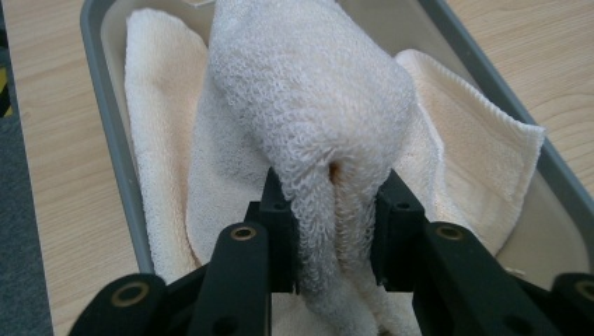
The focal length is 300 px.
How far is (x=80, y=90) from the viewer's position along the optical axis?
0.839 ft

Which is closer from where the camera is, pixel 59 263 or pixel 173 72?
pixel 173 72

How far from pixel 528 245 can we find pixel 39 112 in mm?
362

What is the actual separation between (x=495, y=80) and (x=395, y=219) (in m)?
0.122

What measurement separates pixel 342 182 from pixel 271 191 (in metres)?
0.020

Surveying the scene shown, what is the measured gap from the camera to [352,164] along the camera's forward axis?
0.081 metres

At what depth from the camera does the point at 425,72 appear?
190 millimetres

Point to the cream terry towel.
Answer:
(308, 105)

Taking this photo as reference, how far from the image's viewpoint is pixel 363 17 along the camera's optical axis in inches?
9.58

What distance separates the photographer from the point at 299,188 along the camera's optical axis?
7.9cm

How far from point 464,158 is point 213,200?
0.474 feet

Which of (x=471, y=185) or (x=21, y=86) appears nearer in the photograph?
(x=471, y=185)

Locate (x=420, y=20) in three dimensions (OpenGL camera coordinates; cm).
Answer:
(7.8, 9.2, -18.7)

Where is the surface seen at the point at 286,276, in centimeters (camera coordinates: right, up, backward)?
(-0.2, -2.9, -8.0)

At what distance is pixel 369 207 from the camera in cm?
8.7

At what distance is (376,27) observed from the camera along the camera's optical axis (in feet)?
0.766

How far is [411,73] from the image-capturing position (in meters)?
0.195

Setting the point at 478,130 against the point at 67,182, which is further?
the point at 67,182
